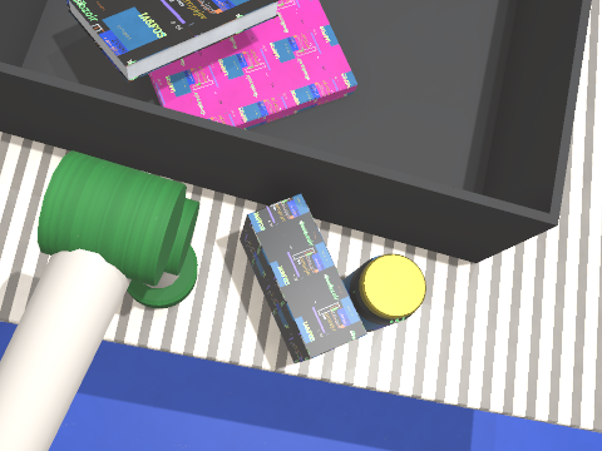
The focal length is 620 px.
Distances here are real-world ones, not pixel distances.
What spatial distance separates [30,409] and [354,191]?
0.388 m

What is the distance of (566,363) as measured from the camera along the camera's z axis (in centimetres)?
75.4

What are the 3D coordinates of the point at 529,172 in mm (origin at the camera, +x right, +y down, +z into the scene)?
(234, -54, 678)

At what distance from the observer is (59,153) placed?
0.718m

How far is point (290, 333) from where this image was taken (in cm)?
65.3

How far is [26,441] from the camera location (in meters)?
0.347

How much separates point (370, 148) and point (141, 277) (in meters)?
0.477

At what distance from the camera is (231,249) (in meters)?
0.722

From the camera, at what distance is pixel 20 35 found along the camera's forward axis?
0.710 m

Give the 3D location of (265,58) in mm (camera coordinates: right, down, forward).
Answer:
(-44, -203, 765)

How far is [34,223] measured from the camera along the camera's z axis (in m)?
0.691

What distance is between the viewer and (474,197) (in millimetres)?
601

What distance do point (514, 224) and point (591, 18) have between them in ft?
1.367

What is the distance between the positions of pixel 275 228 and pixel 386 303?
5.17 inches

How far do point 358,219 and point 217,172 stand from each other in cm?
16.8

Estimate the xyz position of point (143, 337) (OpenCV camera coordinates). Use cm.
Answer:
(-17.5, 12.5, 67.9)

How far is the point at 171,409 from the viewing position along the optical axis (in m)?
1.302
